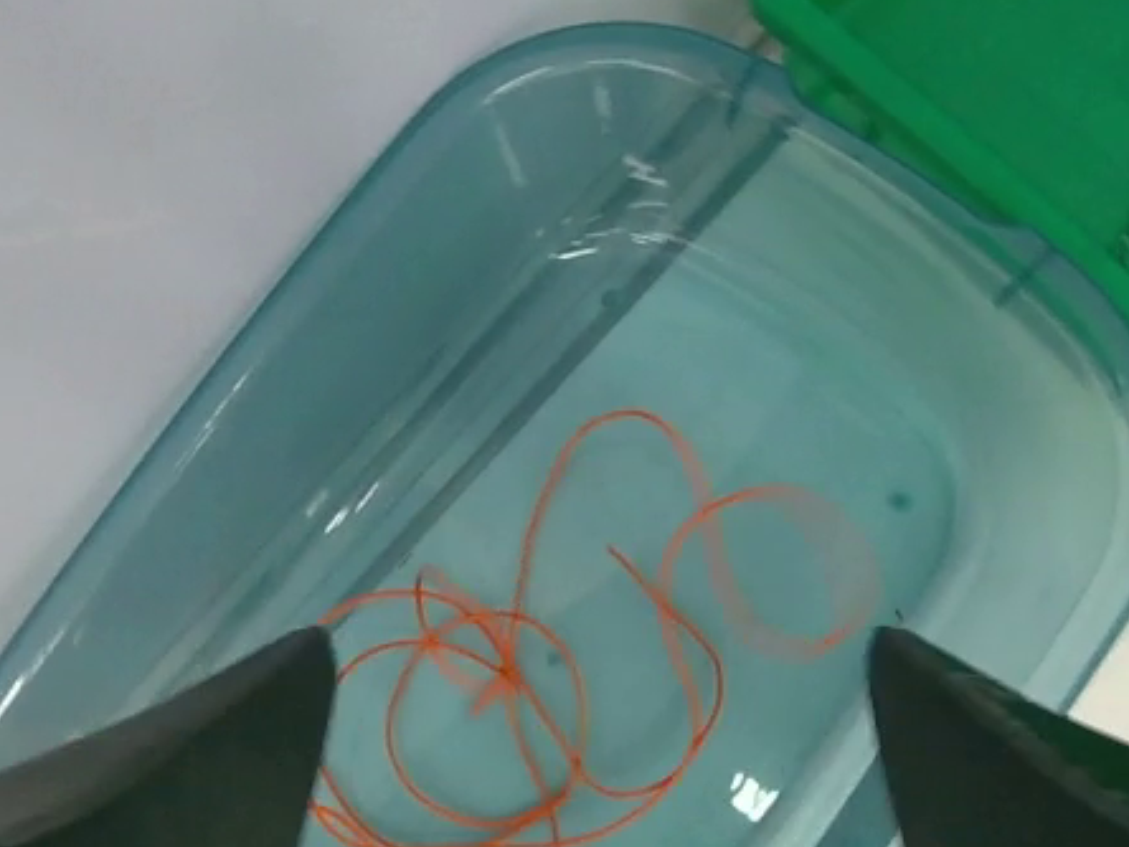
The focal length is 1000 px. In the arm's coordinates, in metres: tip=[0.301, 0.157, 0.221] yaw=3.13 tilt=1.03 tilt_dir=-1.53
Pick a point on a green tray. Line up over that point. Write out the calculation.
Green tray: pixel (1026, 54)
Where the gripper would land: (629, 681)
Gap right in the picture ≈ 0.151 m
Gap up in the picture ≈ 0.228 m
Picture right, in the arm's axes = (cos(yaw), sin(yaw)) = (cos(3.13), sin(3.13)) = (-1.000, 0.012)
Picture up, in the arm's axes = (-sin(yaw), cos(yaw)) = (-0.012, -1.000)
Move = gap right × picture right + gap up × picture up = 0.151 × (-1.000, 0.012) + 0.228 × (-0.012, -1.000) = (-0.154, -0.226) m
Goal = tip + move = (0.301, 0.157) + (-0.154, -0.226) = (0.147, -0.069) m
Distance to move = √((-0.154)² + (-0.226)²) = 0.273 m
Lined up already (within 0.02 m)? 0.273 ≥ 0.02, so no
